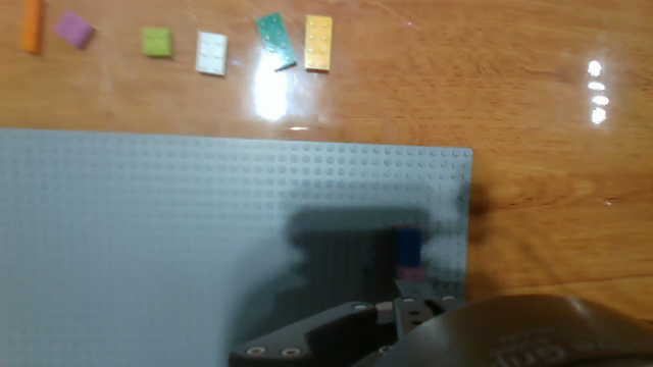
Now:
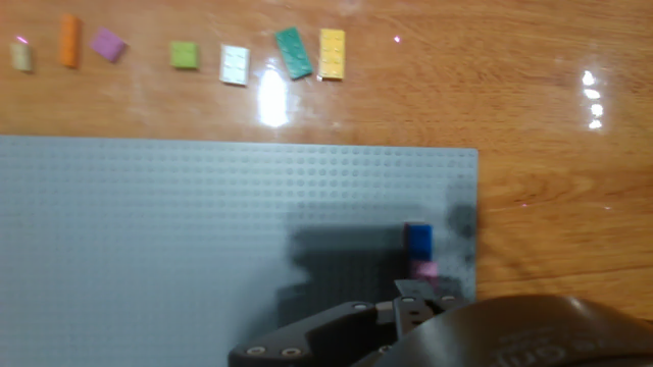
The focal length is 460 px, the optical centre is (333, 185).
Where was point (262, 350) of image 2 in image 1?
on the gripper
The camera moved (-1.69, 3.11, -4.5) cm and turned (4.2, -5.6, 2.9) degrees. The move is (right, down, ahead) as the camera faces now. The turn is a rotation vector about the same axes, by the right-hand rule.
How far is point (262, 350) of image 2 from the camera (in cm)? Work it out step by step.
In image 1: it moves with the camera, so can't triangulate
Depth by eye ~ 10.4 cm
